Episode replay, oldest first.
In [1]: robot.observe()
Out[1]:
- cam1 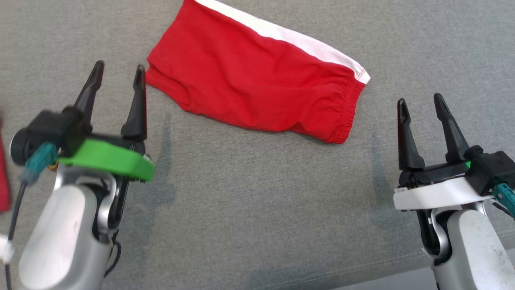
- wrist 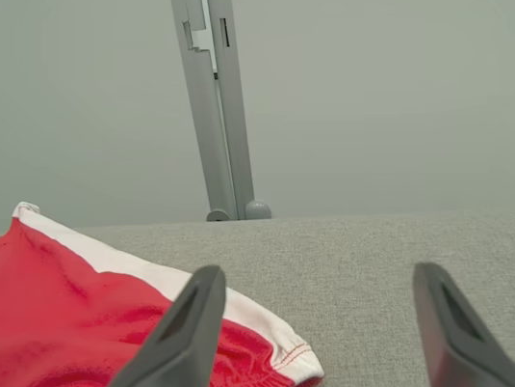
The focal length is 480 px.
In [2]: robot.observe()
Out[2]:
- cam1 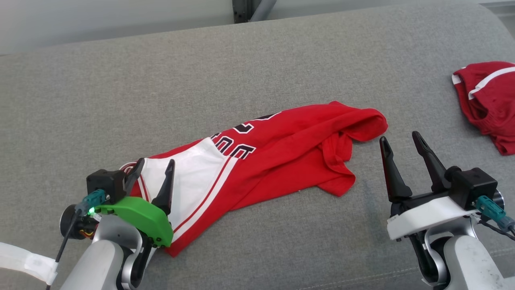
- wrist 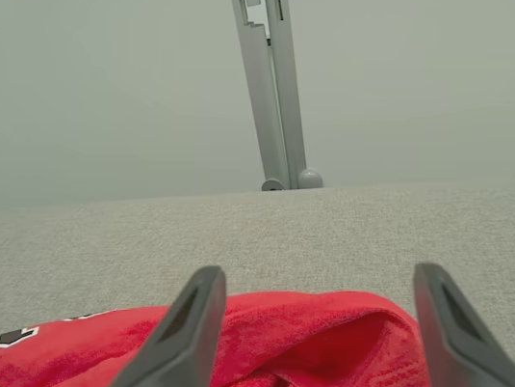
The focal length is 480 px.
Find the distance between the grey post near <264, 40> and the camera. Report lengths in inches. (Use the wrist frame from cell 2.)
27.0 inches
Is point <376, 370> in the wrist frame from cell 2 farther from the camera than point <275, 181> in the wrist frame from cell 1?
Nope
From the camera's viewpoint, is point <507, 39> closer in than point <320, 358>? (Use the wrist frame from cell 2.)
Nope
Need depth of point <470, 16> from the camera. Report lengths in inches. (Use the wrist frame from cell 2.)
24.5 inches
